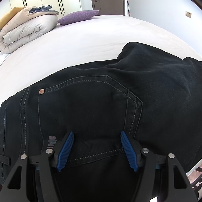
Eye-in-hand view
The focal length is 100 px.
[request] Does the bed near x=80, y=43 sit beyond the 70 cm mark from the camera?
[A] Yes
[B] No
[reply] [B]
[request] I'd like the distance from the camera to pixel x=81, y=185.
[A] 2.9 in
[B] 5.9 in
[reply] [A]
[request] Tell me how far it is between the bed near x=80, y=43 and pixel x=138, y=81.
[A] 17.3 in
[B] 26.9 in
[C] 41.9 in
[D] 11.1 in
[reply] [D]
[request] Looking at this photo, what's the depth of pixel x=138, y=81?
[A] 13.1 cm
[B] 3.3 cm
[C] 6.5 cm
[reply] [A]
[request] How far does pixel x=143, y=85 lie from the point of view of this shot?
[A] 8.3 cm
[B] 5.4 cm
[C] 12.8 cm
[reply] [C]
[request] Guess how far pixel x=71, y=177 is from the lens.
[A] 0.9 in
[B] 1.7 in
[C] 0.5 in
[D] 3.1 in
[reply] [D]
